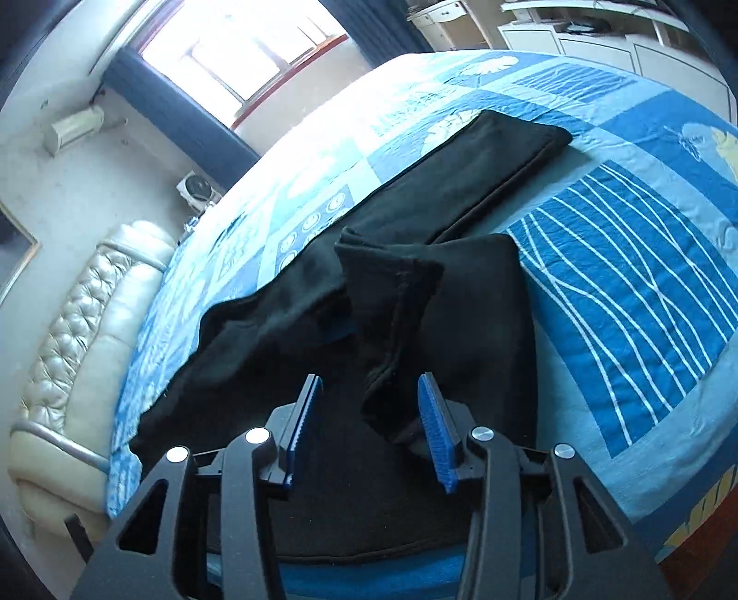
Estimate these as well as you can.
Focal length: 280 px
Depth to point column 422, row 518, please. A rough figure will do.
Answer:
~11 centimeters
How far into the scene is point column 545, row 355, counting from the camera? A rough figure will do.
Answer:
~12 centimeters
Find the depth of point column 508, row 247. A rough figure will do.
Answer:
~15 centimeters
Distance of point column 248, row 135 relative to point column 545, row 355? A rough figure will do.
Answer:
~318 centimeters
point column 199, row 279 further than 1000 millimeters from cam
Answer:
no
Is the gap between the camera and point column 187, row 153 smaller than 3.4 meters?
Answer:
yes
